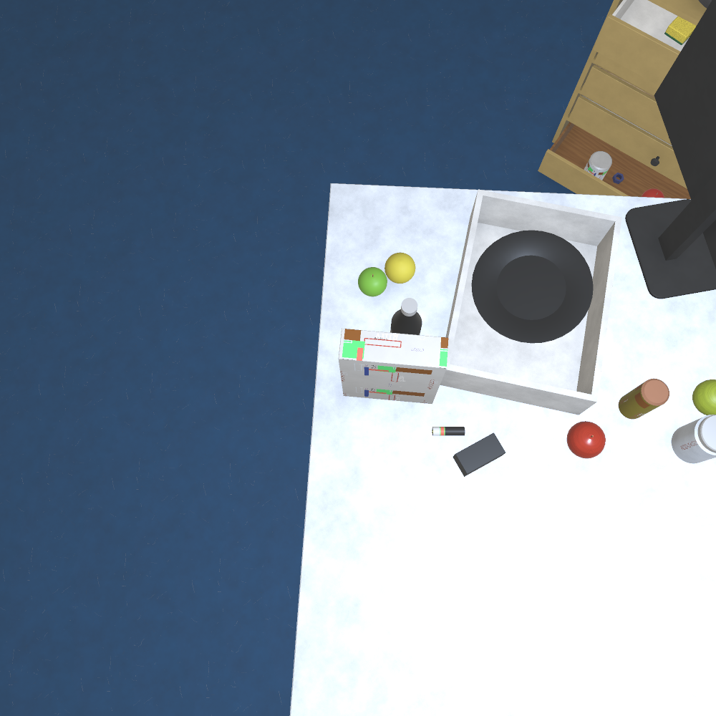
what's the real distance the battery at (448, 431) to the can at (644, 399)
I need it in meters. As the crow flies, the battery at (448, 431) to the can at (644, 399) is 0.38 meters.
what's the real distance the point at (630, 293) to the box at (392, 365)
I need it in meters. As the crow flies, the point at (630, 293) to the box at (392, 365) is 0.64 meters.
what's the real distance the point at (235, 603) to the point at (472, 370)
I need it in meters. As the crow flies, the point at (235, 603) to the point at (472, 370) is 1.19 meters.
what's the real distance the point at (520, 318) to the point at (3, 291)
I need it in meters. As the crow flies, the point at (520, 318) to the point at (3, 291) is 1.83 meters.
